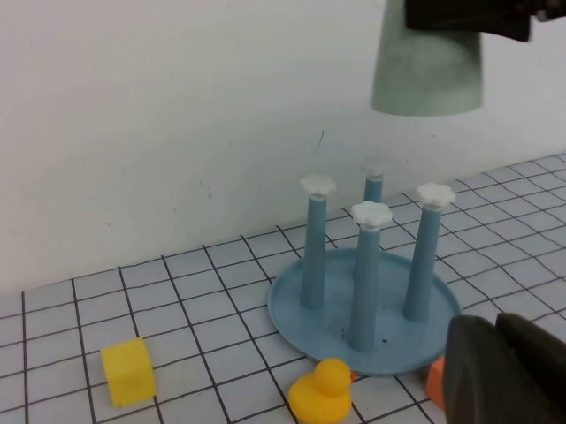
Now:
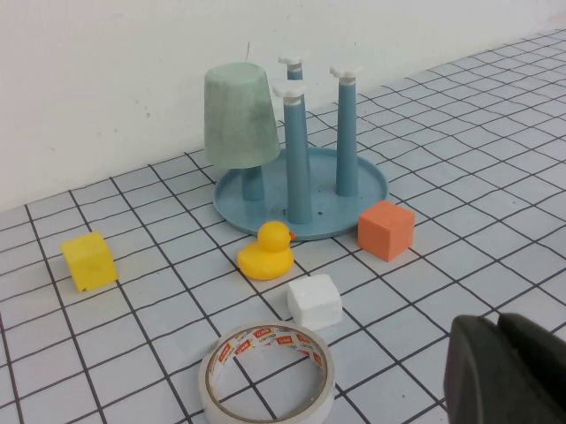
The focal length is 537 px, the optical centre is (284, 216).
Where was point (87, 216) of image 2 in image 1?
[132, 304]
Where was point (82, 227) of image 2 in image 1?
[126, 318]
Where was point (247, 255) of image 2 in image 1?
[300, 393]
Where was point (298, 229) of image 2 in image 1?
[358, 360]
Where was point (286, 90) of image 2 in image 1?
[365, 217]
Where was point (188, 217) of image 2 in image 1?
[238, 322]
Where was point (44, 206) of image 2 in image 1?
[91, 284]
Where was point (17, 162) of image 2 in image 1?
[71, 235]
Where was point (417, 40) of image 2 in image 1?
[500, 136]
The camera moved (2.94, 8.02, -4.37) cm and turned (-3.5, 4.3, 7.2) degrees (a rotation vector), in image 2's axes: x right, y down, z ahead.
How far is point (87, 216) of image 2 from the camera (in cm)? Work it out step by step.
In image 1: (132, 304)
Lens distortion: small
With the camera's turn undone = (132, 304) rotated by (3.5, -4.3, -7.2) degrees = (100, 293)
Shift in y = 293 - 216 = 77 px
Pixels from centre = 293 - 216 = 77 px
Depth = (focal length * move down - pixels from centre * move ahead) / shift = (537 * 8.02 - 77 * (-4.37)) / 77 = (4306.74 - (-336.49)) / 77 = 4643.23 / 77 = 60.3 cm
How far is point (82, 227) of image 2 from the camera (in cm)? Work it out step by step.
In image 1: (126, 318)
Lens distortion: small
With the camera's turn undone = (126, 318) rotated by (3.5, -4.3, -7.2) degrees = (96, 308)
Shift in y = 308 - 227 = 81 px
Pixels from centre = 308 - 216 = 92 px
Depth = (focal length * move down - pixels from centre * move ahead) / shift = (537 * 8.02 - 92 * (-4.37)) / 81 = (4306.74 - (-402.04)) / 81 = 4708.78 / 81 = 58.1 cm
